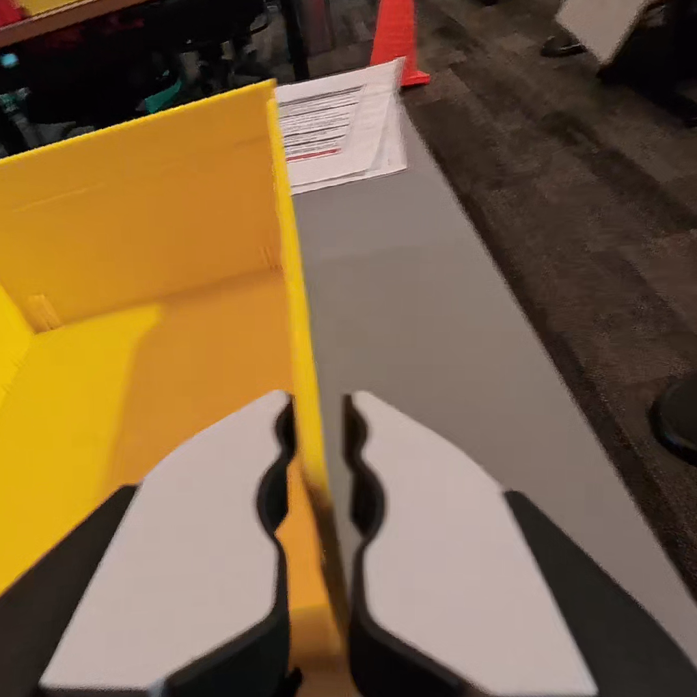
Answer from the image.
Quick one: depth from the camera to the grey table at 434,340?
28.4 cm
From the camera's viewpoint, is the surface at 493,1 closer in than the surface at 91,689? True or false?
false
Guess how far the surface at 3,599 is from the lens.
6.8 cm
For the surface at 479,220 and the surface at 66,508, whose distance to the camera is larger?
the surface at 479,220
